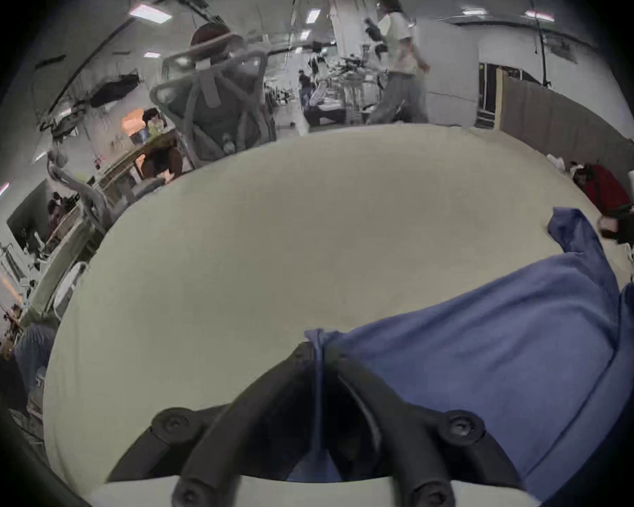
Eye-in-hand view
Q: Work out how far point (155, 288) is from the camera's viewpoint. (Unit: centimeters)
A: Around 23.7 centimeters.
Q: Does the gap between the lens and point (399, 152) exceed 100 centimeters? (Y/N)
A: N.
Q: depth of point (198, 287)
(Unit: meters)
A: Close to 0.224 meters.
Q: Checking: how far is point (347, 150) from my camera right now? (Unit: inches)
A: Maybe 18.4 inches.
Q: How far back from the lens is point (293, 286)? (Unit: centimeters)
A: Close to 20.3 centimeters.
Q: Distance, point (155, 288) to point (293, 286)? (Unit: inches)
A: About 8.9 inches.
